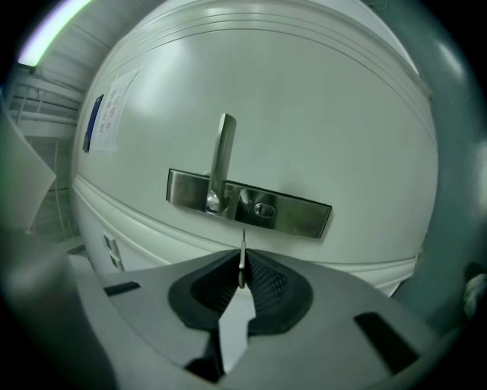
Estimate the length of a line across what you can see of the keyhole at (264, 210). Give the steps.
Physical span ~ 3.7 cm
Endpoints: (253, 208), (274, 213)
Apparent span = sqrt((274 - 253)**2 + (213 - 208)**2) = 22 px
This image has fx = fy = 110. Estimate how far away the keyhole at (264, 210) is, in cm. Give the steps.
Distance = focal length * physical span / apparent span = 110 * 3.7 / 22 = 18.5 cm
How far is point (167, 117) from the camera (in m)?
0.20
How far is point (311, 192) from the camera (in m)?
0.19
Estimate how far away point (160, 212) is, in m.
0.23
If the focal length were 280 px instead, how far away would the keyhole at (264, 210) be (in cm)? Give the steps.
Distance = focal length * physical span / apparent span = 280 * 3.7 / 22 = 47.1 cm
